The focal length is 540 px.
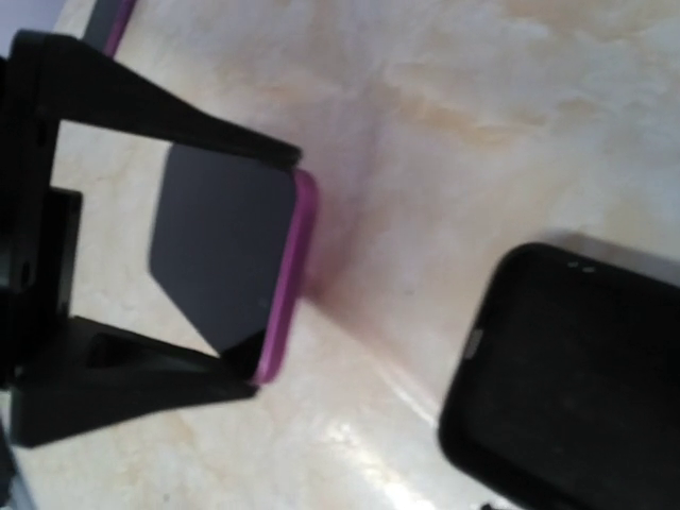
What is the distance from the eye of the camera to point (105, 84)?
0.133m

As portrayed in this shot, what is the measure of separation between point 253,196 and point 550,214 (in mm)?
97

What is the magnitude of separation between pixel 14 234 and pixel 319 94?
15.3 cm

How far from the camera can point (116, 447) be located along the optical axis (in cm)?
30.9

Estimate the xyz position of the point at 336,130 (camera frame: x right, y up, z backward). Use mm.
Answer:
(1, 54, -232)

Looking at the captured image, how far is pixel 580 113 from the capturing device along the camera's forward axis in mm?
166

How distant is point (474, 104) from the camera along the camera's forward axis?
19.2 centimetres

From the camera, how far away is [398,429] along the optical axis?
0.625 feet

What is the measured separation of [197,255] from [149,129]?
0.269 ft

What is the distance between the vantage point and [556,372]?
156mm

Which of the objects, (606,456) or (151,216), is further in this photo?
(151,216)

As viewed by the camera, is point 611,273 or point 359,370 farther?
point 359,370

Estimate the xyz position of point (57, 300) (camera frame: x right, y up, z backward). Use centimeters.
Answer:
(-9.9, -1.6, -18.1)

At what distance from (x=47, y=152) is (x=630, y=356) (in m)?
0.177

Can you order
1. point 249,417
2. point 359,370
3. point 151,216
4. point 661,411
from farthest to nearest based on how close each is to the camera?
point 151,216, point 249,417, point 359,370, point 661,411

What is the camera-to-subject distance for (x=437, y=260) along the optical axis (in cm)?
19.2

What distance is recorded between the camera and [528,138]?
177 mm

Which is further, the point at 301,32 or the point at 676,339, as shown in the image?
the point at 301,32

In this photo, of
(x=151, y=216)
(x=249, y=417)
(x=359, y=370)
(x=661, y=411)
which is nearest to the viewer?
(x=661, y=411)

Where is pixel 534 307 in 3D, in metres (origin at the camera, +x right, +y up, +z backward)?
(0.063, -0.016, -0.164)

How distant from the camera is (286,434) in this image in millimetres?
224

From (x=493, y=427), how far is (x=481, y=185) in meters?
0.082

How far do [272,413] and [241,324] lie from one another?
2.89 inches
